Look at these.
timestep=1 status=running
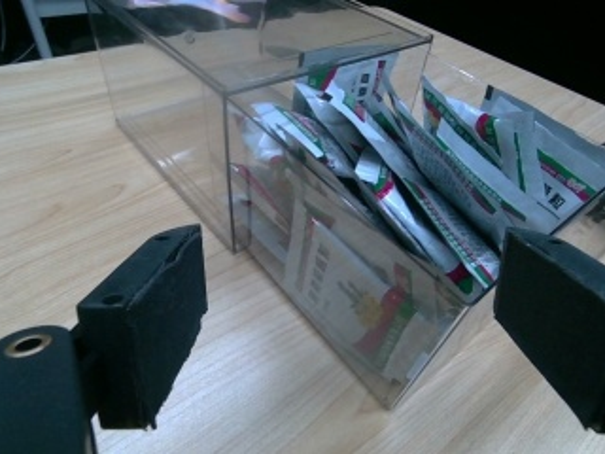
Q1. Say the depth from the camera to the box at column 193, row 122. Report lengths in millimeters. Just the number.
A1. 225

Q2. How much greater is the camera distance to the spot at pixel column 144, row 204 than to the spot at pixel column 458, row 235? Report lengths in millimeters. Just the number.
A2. 115

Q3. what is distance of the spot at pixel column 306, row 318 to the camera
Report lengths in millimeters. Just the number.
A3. 234

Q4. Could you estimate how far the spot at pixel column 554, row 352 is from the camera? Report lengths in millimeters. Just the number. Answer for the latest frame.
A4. 77

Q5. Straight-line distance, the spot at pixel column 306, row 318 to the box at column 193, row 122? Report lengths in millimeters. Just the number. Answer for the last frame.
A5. 126

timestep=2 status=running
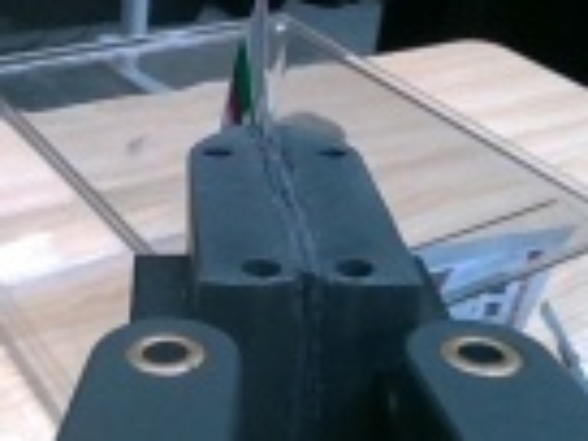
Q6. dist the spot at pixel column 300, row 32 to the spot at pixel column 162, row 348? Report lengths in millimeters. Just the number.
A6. 358

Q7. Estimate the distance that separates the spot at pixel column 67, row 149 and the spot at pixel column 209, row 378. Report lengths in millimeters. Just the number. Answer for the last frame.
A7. 327

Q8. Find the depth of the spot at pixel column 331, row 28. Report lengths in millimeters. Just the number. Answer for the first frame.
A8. 303

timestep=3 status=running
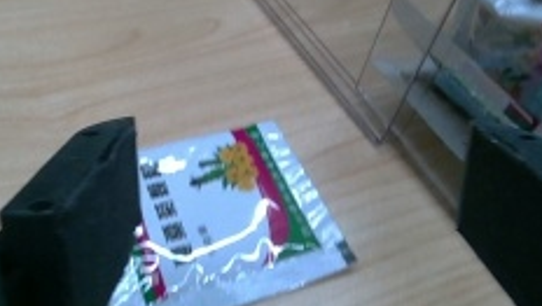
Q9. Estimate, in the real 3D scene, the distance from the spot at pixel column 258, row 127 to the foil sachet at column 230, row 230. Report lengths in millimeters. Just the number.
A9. 53

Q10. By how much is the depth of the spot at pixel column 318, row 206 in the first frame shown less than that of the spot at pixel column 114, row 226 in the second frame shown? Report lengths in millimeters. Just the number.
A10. 92

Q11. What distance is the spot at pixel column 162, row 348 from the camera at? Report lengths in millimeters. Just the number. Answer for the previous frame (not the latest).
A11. 74

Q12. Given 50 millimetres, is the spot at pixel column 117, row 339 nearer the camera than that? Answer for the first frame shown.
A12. no

